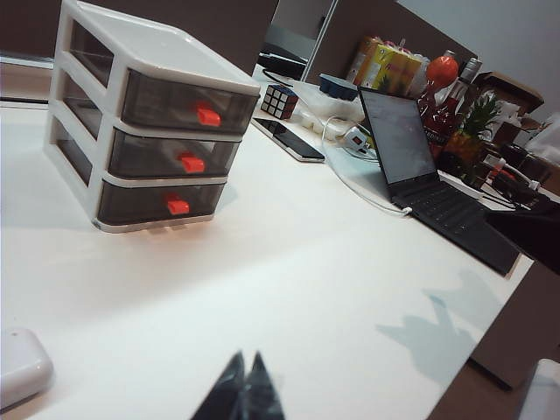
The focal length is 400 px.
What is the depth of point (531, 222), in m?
0.357
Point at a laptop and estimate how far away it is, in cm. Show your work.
Position in the image: (440, 206)
Edges: (360, 87), (476, 257)
Apparent size = √((476 - 360)² + (257 - 87)²) = 206 px
Real size ≈ 36.4 cm
Depth = focal length · real size / apparent size = 400 · 36.4 / 206 = 70.7 cm
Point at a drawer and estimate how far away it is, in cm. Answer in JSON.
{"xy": [138, 157], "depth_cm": 33.8}
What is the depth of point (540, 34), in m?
1.864
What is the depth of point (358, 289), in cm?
44.4
